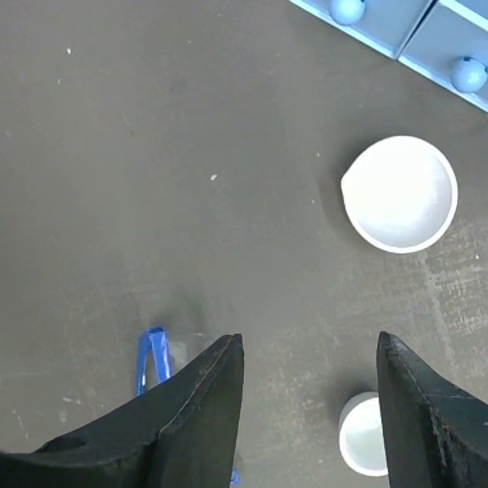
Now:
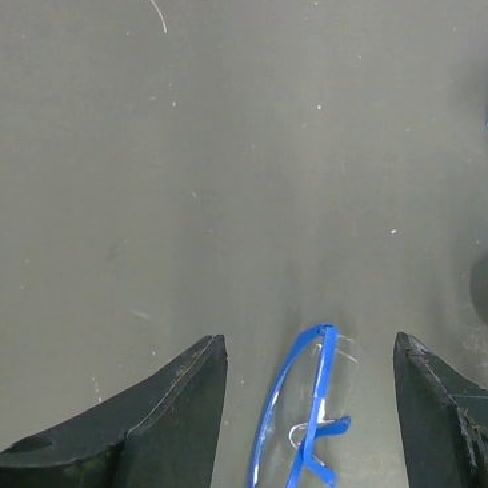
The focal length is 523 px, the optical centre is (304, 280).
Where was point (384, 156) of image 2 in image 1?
[172, 86]
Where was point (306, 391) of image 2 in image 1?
hidden
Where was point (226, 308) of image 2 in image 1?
[52, 334]
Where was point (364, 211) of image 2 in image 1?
[170, 164]
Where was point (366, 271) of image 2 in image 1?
[196, 236]
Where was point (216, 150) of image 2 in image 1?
out of view
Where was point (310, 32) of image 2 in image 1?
out of view
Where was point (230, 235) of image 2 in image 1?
[22, 250]
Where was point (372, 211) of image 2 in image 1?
[180, 161]
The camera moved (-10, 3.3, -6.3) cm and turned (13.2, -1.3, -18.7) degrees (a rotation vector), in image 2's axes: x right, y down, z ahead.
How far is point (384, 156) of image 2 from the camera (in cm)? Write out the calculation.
In image 1: (172, 86)
Lens distortion: small
Without the rotation = (172, 86) rotated by (-13.2, 1.3, 18.7) degrees = (238, 186)
Shift in x = 238 − 384 = -146 px
Pixels from centre = 238 − 304 = -66 px
Depth = (focal length × move right − pixels from centre × move ahead) ÷ shift = (523 × (-10) − (-66) × (-6.3)) ÷ (-146) = (-5230 − 415.8) ÷ (-146) = -5645.8 ÷ (-146) = 38.7 cm
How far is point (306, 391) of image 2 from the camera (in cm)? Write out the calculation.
In image 1: hidden, so can't triangulate
Depth by eye ≈ 35.8 cm
